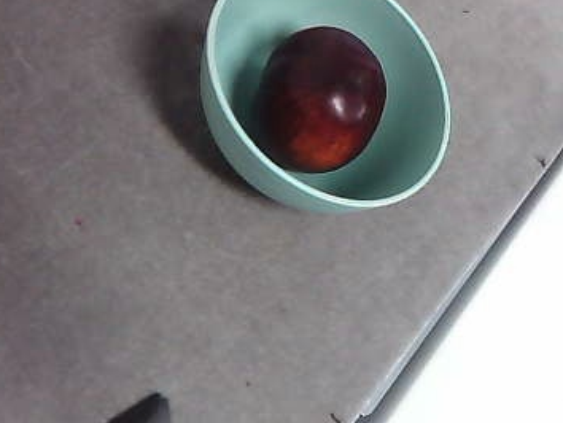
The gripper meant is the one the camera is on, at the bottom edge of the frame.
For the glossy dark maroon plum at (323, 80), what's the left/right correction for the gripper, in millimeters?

22 millimeters to the left, approximately.

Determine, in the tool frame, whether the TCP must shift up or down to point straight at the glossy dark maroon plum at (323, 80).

Move up.

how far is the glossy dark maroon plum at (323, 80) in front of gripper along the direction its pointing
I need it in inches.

Around 8.3 inches forward.

